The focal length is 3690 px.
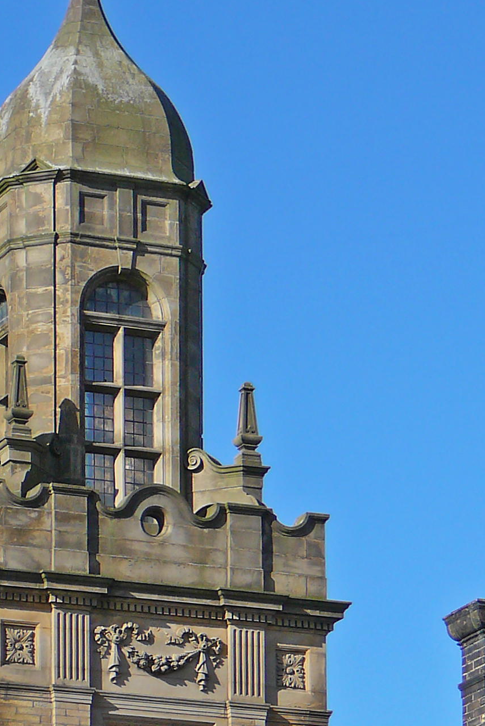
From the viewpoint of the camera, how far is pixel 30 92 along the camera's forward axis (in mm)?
80113

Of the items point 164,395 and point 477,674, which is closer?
point 477,674

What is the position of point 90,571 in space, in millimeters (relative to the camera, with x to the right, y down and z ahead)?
(-3064, 4217, 74372)

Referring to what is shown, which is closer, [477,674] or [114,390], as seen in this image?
[477,674]

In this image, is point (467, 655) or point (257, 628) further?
point (257, 628)

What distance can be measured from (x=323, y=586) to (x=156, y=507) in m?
3.97

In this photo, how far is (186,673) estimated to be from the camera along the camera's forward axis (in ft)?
245

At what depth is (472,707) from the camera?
5934 centimetres

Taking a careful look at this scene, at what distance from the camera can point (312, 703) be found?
7610 cm

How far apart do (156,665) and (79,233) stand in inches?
381

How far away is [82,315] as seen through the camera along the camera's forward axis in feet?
254

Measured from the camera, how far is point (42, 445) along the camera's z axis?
76.1m

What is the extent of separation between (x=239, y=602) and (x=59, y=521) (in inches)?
161

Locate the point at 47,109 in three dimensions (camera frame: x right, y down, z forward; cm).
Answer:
(-419, -546, 7948)

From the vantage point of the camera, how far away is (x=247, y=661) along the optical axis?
75.4m

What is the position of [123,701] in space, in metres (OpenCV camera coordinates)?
(-2.38, 6.79, 73.75)

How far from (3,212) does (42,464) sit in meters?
6.08

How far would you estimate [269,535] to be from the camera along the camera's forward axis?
3031 inches

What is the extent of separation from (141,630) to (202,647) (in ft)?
4.42

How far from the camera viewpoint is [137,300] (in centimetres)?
7850

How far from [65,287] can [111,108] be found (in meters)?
4.62
